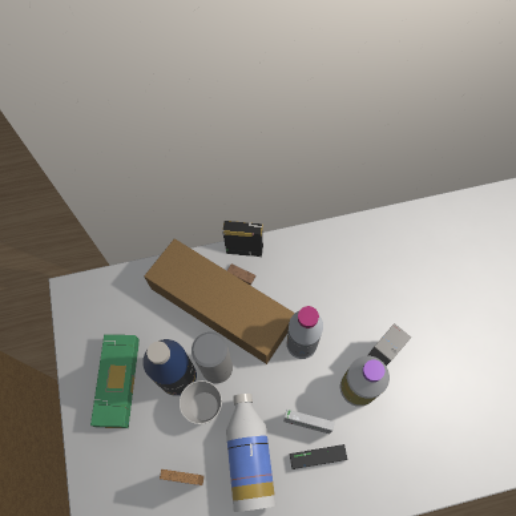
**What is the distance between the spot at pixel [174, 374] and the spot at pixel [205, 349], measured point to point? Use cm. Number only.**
5.6

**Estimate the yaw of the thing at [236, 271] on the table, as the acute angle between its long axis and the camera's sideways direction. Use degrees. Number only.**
28

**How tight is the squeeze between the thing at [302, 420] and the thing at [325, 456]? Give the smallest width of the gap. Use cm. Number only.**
2.0

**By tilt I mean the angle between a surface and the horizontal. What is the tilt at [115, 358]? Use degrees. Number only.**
0

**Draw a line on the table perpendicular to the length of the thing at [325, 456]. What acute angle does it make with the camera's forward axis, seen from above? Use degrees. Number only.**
9

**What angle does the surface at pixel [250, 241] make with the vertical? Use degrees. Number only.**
0

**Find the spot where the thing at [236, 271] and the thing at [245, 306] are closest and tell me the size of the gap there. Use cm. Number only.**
1.4

